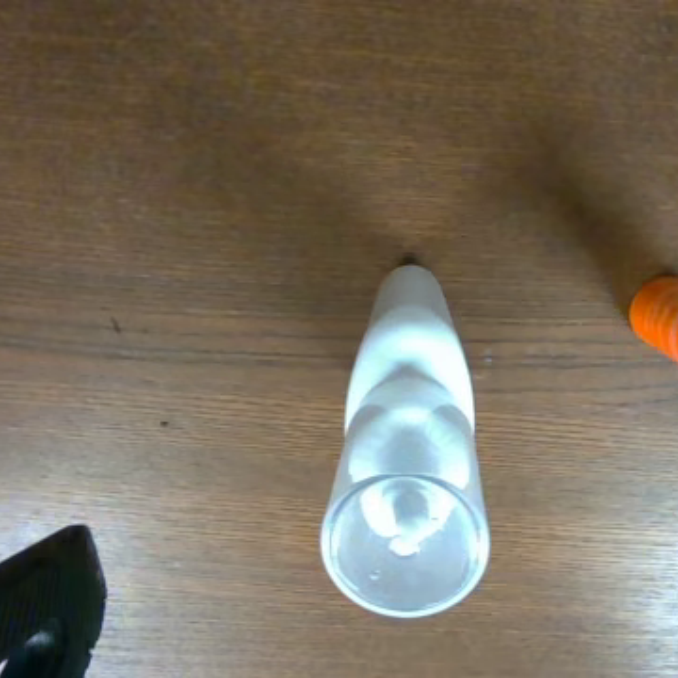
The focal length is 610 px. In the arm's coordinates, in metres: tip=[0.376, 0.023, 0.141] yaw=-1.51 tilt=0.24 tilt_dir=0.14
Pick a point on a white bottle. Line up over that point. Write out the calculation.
White bottle: at (407, 526)
Going straight down, the gripper lands at: (400, 511)
Offset right in the image: about 0.001 m
Offset up in the image: about -0.003 m
Image right, in the arm's axes = (cos(yaw), sin(yaw)) = (cos(-1.51), sin(-1.51)) = (0.061, -0.998)
Image up, in the arm's axes = (-sin(yaw), cos(yaw)) = (0.998, 0.061)
Move = offset right * image right + offset up * image up = 0.001 * (0.061, -0.998) + (-0.003) * (0.998, 0.061) = (-0.003, -0.001) m
Target = tip + move = (0.376, 0.023) + (-0.003, -0.001) = (0.373, 0.022) m
Distance to move = sqrt((-0.003)^2 + (-0.001)^2) = 0.003 m
Lined up before moving (within 0.02 m)? 0.003 < 0.02, so yes
